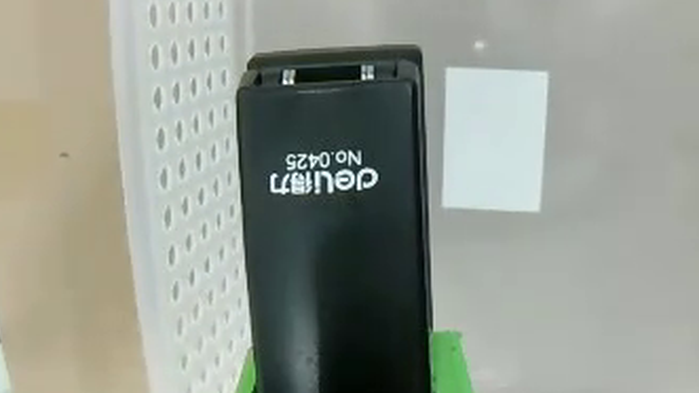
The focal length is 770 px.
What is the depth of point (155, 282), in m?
0.213
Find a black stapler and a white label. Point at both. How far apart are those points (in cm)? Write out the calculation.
Black stapler: at (336, 381), depth ≈ 11.1 cm
White label: at (495, 140), depth ≈ 26.2 cm
Offset in the image plane ≈ 6.0 cm
Depth offset = 26.2 - 11.1 = 15.1 cm
Total distance = √(offset in the image plane² + depth offset²) = √(6.0² + 15.1²) = 16.2 cm
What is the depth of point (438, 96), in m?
0.259
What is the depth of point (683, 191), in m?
0.261
